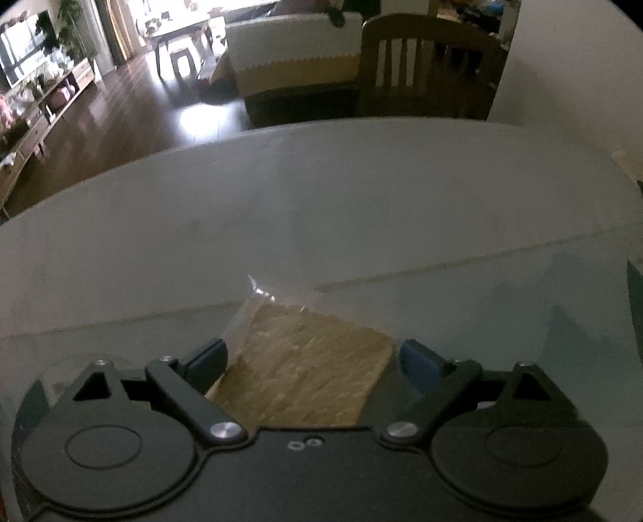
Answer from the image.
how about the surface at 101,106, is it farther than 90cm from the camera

yes

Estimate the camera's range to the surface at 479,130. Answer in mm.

266mm

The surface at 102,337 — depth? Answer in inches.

6.5in

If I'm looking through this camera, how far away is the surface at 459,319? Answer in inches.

6.5in

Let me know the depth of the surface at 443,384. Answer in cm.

7.6cm

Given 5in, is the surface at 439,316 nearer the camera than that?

no

